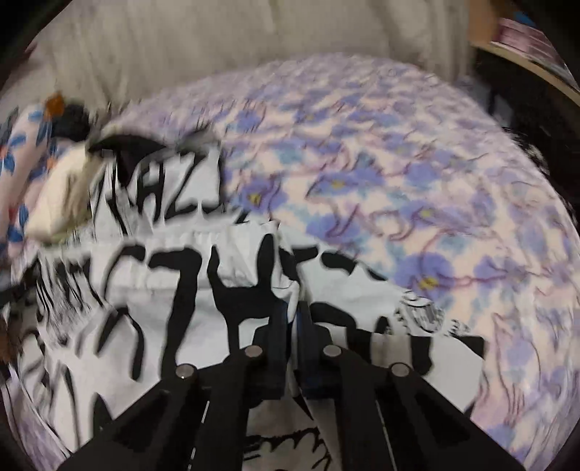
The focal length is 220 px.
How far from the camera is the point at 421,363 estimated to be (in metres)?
0.10

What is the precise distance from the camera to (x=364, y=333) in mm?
125

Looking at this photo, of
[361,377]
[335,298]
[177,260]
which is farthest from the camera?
[177,260]

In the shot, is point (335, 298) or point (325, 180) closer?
point (335, 298)

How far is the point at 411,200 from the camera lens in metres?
0.20

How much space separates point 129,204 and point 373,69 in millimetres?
779

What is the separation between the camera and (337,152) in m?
0.27

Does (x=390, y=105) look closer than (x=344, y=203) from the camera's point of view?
No

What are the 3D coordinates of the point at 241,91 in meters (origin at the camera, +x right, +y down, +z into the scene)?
(-0.131, -0.424, 0.481)

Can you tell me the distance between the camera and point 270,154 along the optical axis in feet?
0.92

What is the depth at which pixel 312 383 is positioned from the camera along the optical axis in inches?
2.75

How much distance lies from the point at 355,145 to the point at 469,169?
0.17m

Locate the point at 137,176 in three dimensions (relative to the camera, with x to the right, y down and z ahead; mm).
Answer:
(-187, -88, 217)

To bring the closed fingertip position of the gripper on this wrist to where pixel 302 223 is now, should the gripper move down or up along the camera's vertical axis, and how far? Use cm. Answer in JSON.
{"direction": "up", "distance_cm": 6.0}

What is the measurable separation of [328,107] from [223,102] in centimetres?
27.7

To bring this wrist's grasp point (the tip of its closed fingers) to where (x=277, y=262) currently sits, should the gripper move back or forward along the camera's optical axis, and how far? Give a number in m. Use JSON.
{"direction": "forward", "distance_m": 0.029}

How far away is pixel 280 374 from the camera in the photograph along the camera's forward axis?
0.239 feet

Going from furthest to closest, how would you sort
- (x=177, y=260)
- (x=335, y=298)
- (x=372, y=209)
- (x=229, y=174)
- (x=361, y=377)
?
(x=229, y=174), (x=372, y=209), (x=177, y=260), (x=335, y=298), (x=361, y=377)

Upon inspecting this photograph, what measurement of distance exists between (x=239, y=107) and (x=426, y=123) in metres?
0.38

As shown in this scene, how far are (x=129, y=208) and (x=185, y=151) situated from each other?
102 millimetres

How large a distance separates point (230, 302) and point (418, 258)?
15.9 cm

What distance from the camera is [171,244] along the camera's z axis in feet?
0.61

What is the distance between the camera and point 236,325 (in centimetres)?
14.0

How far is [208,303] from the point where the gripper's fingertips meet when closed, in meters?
0.07

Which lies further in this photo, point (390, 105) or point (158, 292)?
point (390, 105)

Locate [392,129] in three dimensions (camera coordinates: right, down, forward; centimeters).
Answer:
(16.3, -18.8, 28.6)

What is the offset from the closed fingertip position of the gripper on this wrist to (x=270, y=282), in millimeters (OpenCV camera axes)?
(-14, -12, 22)
